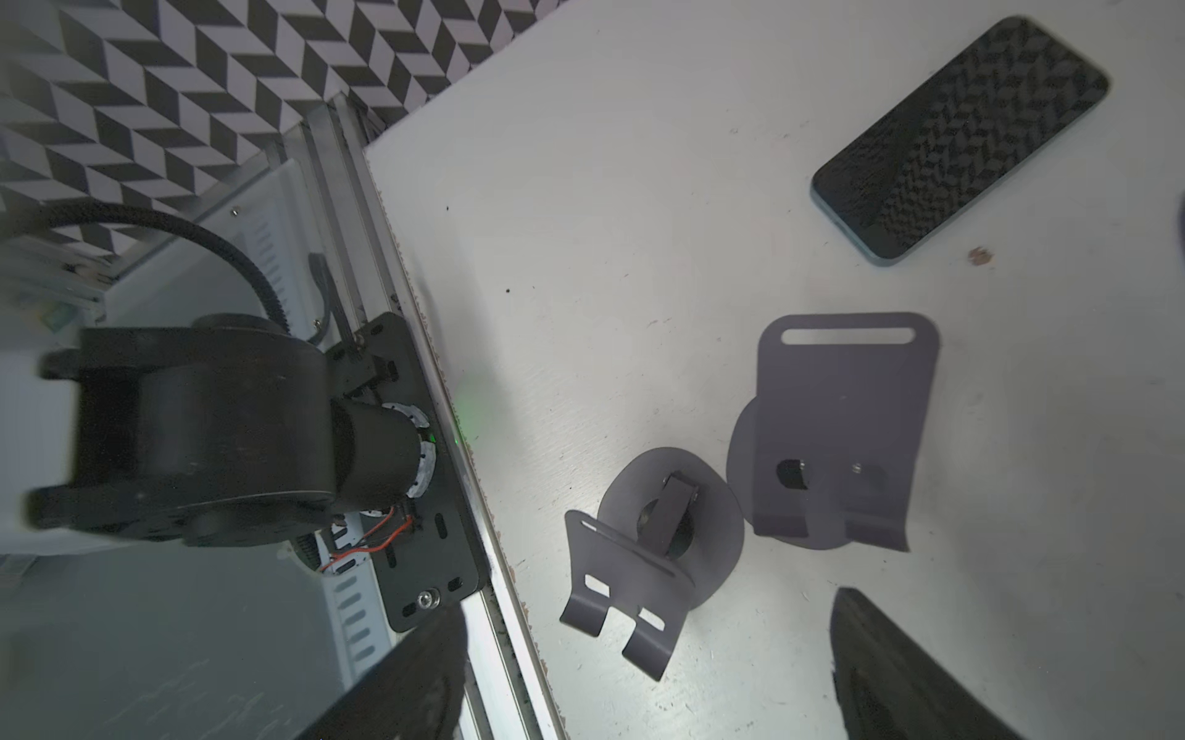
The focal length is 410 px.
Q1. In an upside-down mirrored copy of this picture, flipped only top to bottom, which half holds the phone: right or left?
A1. Right.

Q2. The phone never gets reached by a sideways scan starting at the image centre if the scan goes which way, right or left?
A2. Left.

